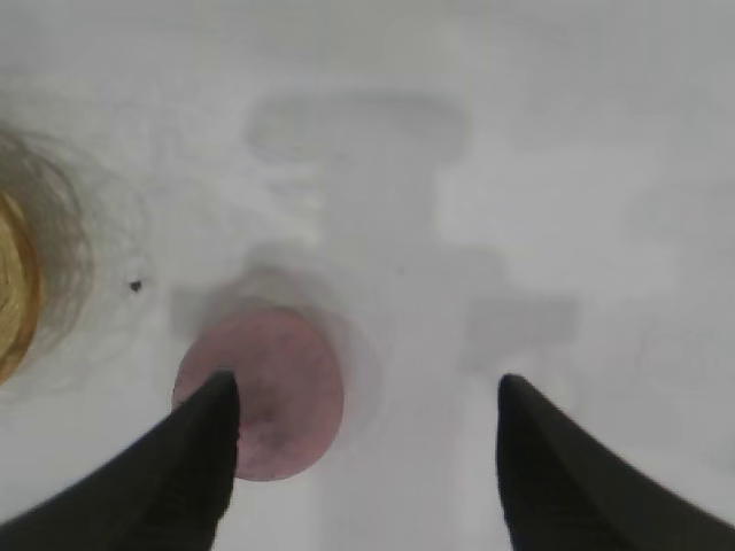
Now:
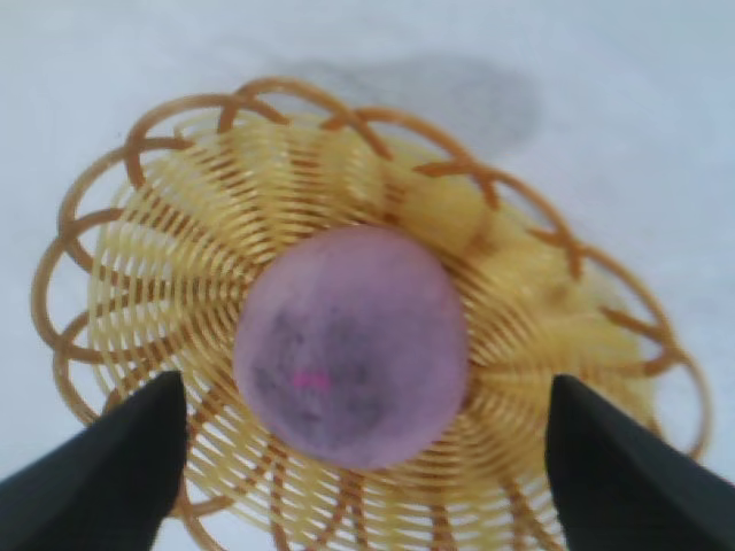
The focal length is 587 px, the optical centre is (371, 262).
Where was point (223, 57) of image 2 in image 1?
out of view
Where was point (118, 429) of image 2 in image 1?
on the gripper
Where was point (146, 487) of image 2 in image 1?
on the gripper
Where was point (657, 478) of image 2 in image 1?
on the gripper
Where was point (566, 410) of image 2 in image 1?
on the gripper
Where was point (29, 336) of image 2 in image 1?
out of view
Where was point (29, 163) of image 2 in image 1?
out of view
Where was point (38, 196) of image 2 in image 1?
out of view
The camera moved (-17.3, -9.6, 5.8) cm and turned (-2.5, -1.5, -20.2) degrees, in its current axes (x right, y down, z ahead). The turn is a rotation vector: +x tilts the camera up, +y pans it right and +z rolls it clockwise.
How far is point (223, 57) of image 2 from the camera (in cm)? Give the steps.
Same point in image 1: out of view, so can't triangulate
Depth ≈ 17.7 cm
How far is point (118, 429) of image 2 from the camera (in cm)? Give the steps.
Same point in image 1: it moves with the camera, so can't triangulate
Depth ≈ 9.4 cm
